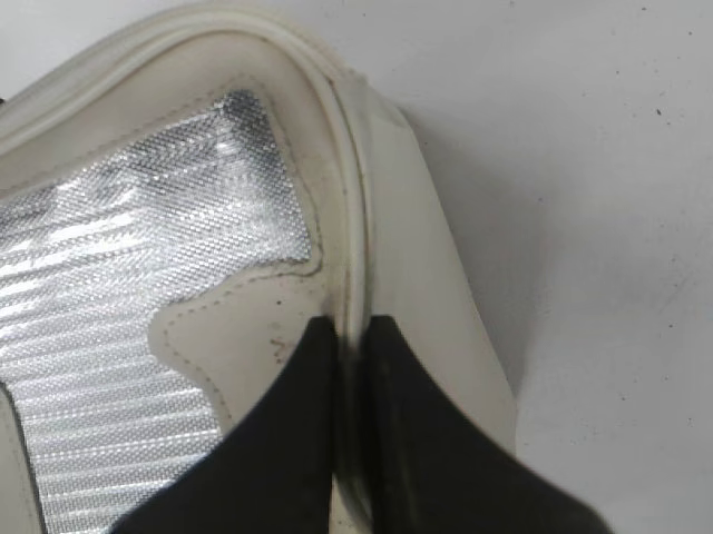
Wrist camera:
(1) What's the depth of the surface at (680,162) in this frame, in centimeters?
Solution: 22.4 cm.
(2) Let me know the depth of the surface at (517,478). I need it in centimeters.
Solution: 6.4 cm.
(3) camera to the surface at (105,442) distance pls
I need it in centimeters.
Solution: 21.8 cm.
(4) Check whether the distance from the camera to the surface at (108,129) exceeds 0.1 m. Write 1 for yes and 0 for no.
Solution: 1
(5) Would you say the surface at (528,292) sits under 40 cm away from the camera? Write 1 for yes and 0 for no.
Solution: 1
